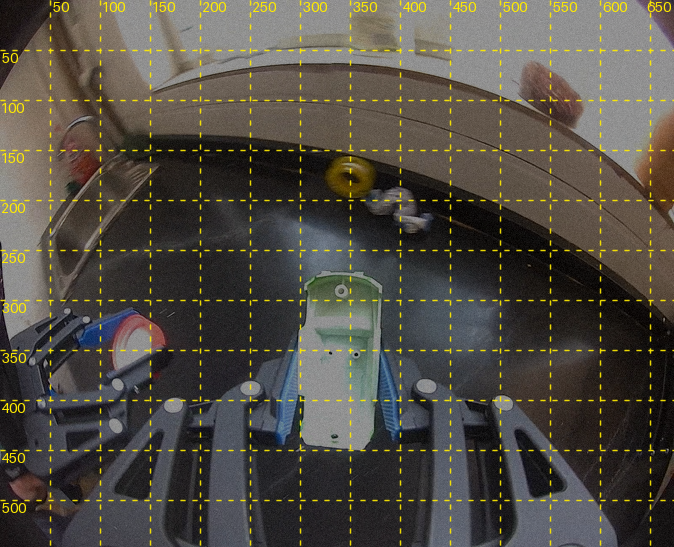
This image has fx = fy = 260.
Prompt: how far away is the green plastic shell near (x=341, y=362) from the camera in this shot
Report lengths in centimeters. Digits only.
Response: 11.3

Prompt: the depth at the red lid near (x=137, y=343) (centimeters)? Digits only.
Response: 14.9

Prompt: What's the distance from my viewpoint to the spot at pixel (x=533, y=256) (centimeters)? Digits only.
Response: 27.0

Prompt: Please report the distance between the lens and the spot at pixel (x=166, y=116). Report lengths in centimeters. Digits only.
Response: 39.8

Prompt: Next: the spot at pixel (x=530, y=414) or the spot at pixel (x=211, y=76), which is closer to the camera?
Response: spot at pixel (x=530, y=414)

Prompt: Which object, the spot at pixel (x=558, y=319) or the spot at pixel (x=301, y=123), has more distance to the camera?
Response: spot at pixel (x=301, y=123)

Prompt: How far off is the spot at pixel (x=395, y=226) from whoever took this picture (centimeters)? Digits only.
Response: 30.9

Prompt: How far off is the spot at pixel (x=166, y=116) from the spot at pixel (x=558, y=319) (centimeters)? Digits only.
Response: 79.0

